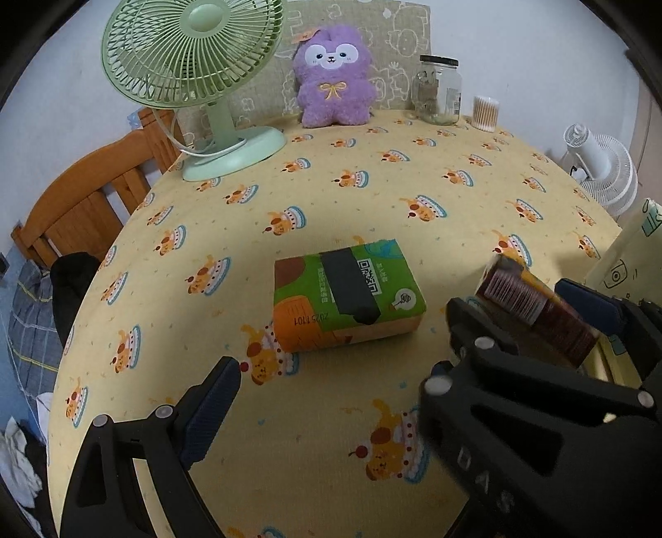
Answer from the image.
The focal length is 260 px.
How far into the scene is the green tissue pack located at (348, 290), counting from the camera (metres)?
The green tissue pack located at (348, 290) is at a depth of 0.123 meters.
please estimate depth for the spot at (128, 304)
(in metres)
From the lens, the spot at (128, 304) is about 0.166 meters away.
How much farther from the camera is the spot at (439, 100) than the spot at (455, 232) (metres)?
Compared with the spot at (455, 232), the spot at (439, 100) is farther from the lens by 0.159 meters.
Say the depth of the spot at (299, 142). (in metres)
From where the picture was taken, the spot at (299, 142) is about 0.336 meters away.
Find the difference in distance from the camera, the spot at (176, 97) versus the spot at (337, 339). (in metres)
From the camera, the spot at (176, 97) is more distant than the spot at (337, 339) by 0.055 meters.
